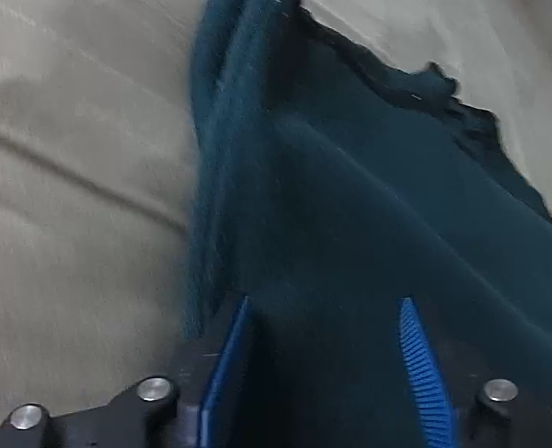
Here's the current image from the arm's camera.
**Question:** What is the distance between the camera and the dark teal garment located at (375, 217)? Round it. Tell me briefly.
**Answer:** Close to 0.19 m.

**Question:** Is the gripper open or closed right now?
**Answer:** The gripper is open.

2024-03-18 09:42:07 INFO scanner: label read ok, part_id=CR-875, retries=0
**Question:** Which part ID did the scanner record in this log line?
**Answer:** CR-875

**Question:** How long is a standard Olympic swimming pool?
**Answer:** A standard Olympic swimming pool is 50 metres long.

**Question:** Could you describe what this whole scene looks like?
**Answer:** A dark teal piece of cloth, possibly a garment, lies with folds and a crumpled edge on a greyish, creased surface. At the bottom of the view are two dark gripper fingers with ridged blue pads and round metal fasteners.

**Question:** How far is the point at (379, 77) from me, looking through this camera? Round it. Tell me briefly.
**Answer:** Maybe 0.26 m.

